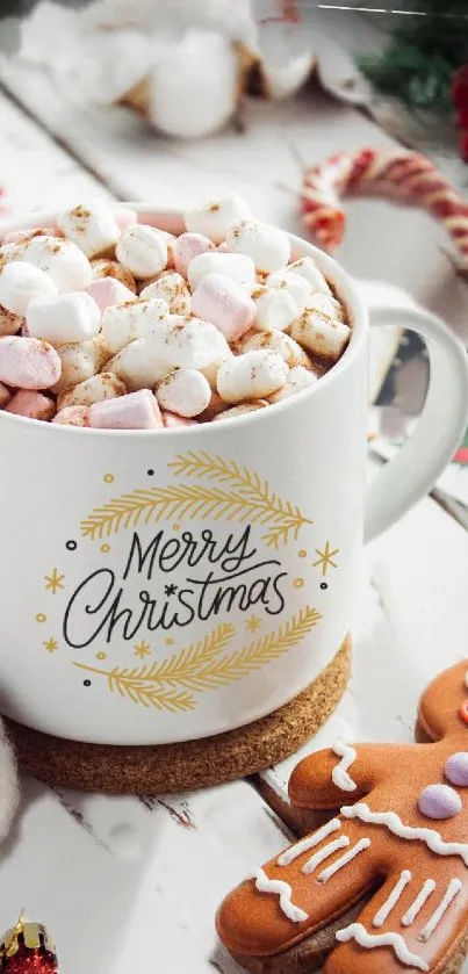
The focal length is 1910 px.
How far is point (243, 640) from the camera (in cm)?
39.2
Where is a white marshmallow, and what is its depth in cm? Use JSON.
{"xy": [187, 344], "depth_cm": 38.2}
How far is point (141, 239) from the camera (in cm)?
41.1
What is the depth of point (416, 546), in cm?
49.2
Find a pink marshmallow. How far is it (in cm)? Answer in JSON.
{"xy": [127, 412], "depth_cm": 37.0}
